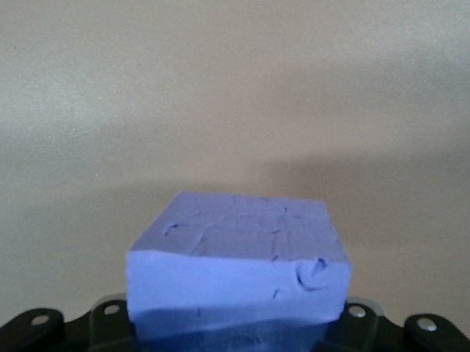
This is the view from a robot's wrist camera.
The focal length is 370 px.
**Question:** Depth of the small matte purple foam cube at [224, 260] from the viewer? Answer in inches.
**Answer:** Approximately 3.9 inches.

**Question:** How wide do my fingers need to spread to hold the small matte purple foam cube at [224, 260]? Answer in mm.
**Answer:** 63 millimeters, roughly.

